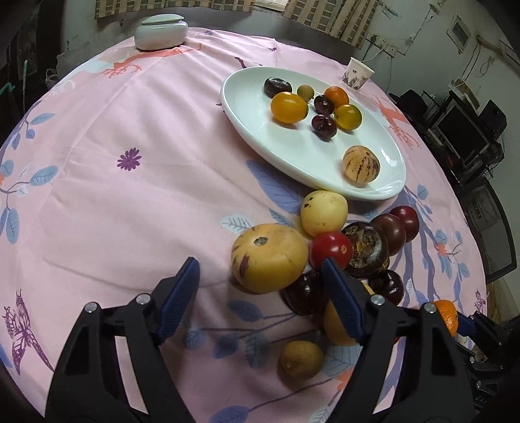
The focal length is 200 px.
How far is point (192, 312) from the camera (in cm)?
10.4
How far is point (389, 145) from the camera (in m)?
0.25
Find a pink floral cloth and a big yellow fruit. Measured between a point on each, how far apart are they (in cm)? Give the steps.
Pink floral cloth: pixel (127, 173), depth ~ 14.1 cm
Big yellow fruit: pixel (269, 256), depth ~ 10.1 cm
Offset in the image plane ~ 12.9 cm
Depth offset = 14.1 - 10.1 = 4.0 cm
Straight-line distance = sqrt(offset in the image plane**2 + depth offset**2) = sqrt(12.9**2 + 4.0**2) = 13.5 cm
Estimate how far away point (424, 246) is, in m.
0.19
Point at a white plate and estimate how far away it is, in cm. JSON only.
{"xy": [295, 150], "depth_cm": 20.1}
